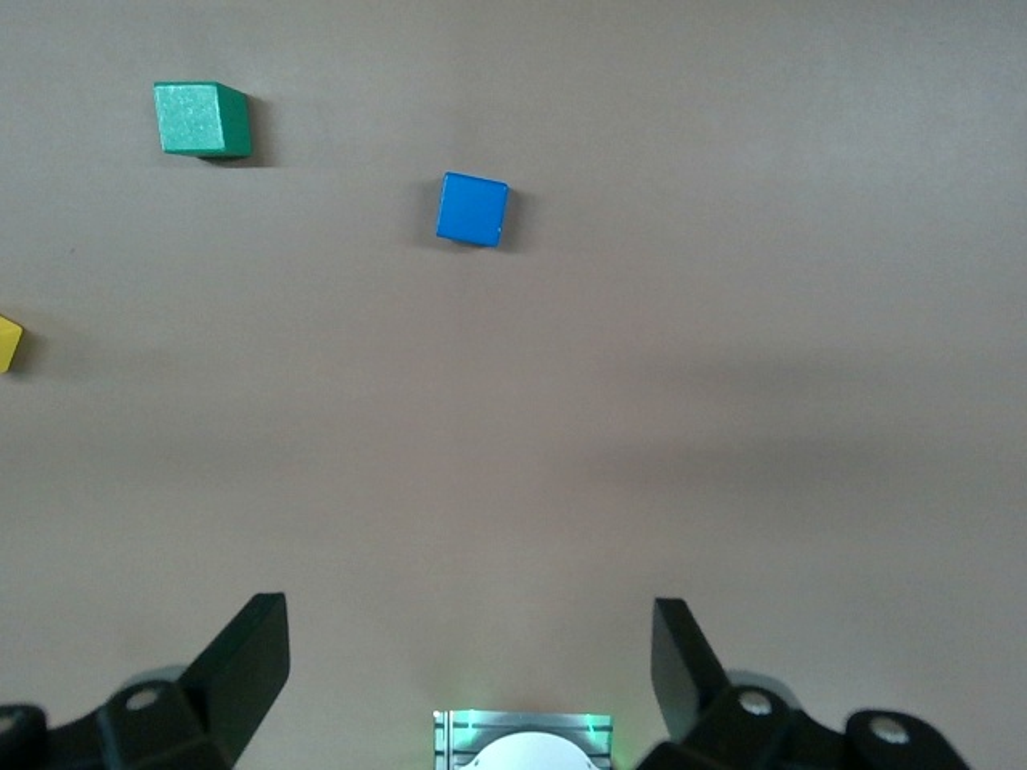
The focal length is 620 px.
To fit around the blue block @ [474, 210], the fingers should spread 5.2cm.
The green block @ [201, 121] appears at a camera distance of 46.5cm.
